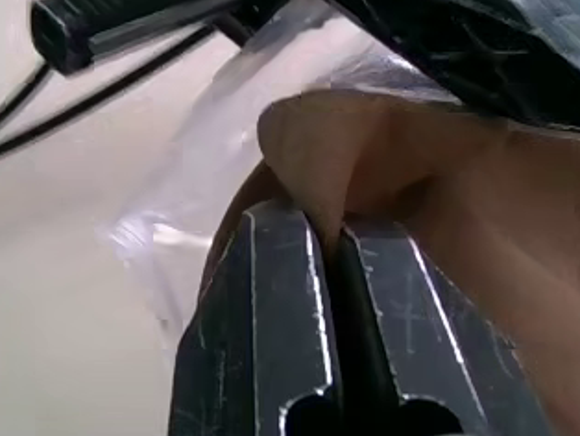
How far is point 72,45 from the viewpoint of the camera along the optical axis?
4.61 inches

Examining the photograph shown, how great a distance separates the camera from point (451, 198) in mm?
114

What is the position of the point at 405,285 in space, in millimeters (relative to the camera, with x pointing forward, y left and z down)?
(74, -12, 7)

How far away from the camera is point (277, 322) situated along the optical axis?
68mm

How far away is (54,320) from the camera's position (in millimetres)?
226

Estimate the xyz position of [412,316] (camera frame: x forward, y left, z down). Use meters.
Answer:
(0.070, -0.012, 0.009)

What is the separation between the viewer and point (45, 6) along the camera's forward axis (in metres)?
0.118

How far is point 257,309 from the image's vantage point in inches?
2.73

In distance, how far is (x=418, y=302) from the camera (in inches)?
2.84

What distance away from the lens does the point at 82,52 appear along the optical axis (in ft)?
0.391

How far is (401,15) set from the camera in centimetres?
12.6
